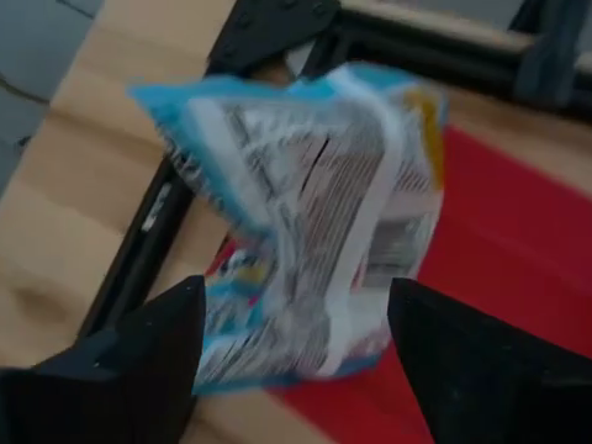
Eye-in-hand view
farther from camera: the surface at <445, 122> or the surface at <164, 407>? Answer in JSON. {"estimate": "surface at <445, 122>"}
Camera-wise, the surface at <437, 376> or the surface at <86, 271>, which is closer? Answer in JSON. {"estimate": "surface at <437, 376>"}
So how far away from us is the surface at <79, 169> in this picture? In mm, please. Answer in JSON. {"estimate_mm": 244}
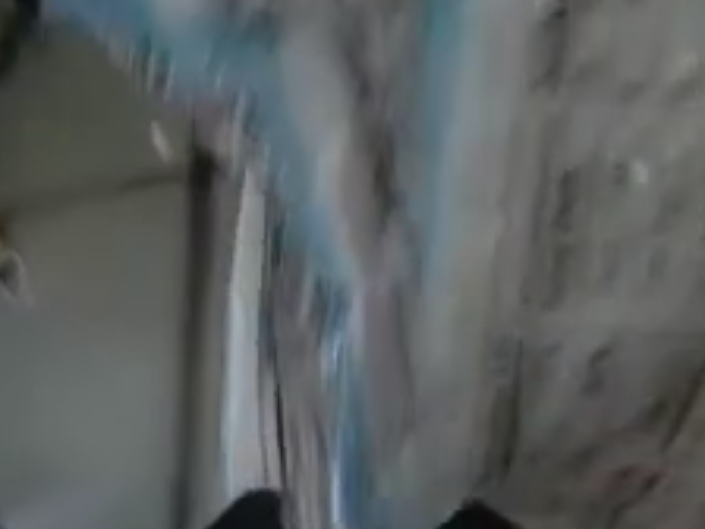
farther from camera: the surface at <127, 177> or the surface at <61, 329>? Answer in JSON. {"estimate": "surface at <61, 329>"}
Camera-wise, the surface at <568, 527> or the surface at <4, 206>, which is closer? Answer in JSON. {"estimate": "surface at <568, 527>"}
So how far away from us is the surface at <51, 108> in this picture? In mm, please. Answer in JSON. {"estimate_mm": 1783}
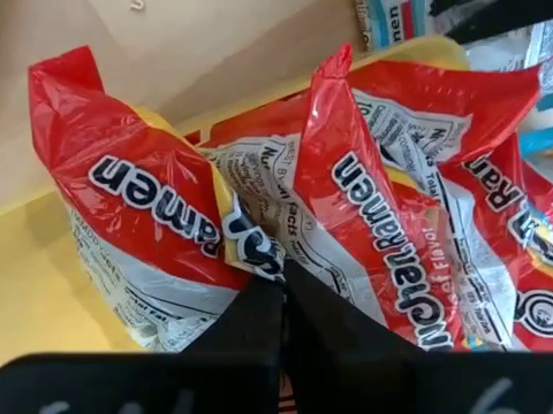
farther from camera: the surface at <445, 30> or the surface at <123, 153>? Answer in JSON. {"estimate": "surface at <445, 30>"}
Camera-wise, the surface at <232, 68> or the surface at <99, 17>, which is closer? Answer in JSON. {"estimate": "surface at <99, 17>"}
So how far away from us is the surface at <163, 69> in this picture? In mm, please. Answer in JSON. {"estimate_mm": 161}
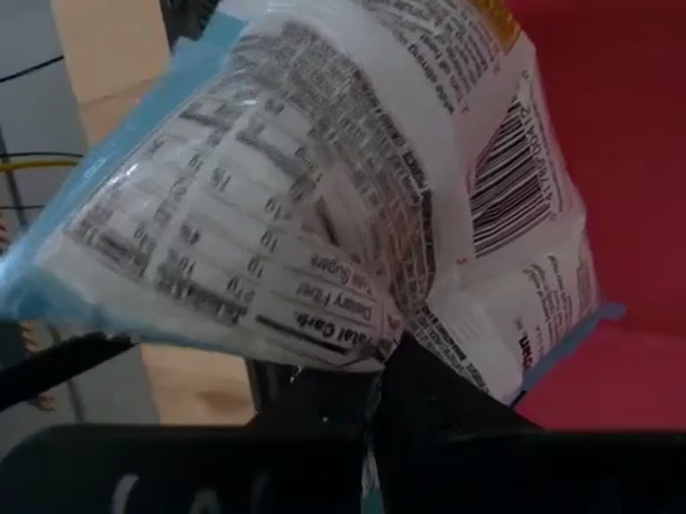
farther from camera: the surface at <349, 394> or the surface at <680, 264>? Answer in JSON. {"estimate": "surface at <680, 264>"}
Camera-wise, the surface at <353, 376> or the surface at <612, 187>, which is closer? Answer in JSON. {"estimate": "surface at <353, 376>"}
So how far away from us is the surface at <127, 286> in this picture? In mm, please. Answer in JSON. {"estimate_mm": 76}
